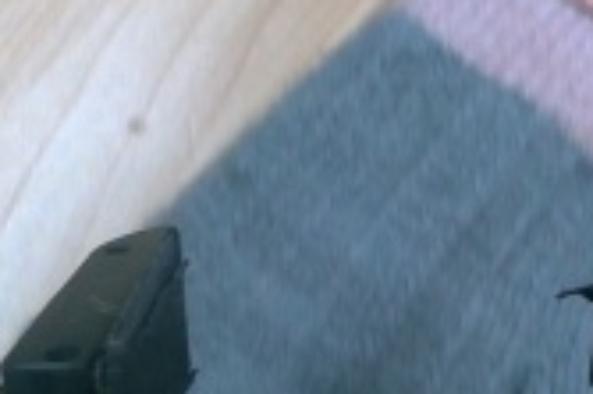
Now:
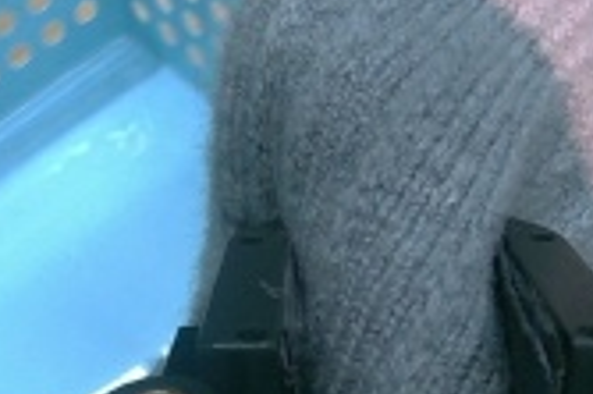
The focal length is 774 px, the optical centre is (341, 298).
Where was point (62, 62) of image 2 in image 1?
out of view
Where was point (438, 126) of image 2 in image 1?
moved
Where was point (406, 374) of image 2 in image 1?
moved
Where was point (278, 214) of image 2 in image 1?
moved
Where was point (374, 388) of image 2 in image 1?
moved
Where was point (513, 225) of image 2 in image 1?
moved
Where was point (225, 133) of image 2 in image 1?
moved
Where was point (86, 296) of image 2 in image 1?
out of view
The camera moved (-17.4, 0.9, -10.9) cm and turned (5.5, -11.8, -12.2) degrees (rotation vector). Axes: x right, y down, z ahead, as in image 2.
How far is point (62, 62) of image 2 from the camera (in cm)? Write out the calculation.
In image 1: out of view, so can't triangulate
Estimated depth ≈ 29.0 cm
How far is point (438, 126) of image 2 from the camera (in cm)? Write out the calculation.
In image 1: it moved, so can't triangulate
Estimated depth ≈ 10.3 cm
